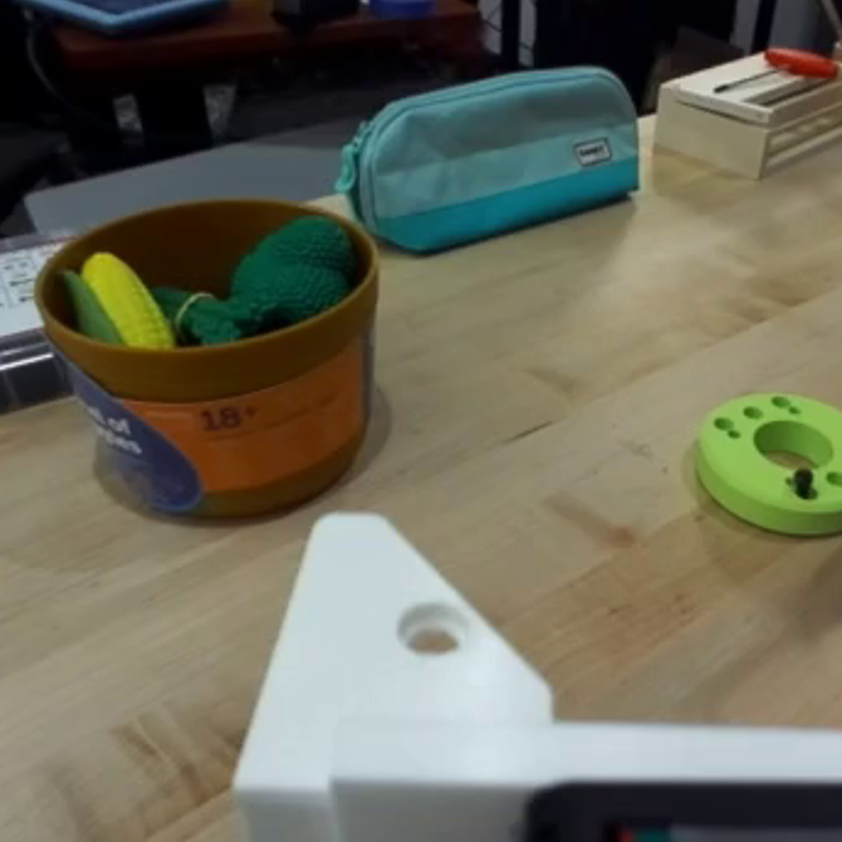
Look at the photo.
width of the bucket seen at column 228, row 422? Reply in plain English.
I'd put it at 0.120 m.
please estimate depth for the bucket seen at column 228, row 422
Reply in plain English.
0.351 m from the camera.
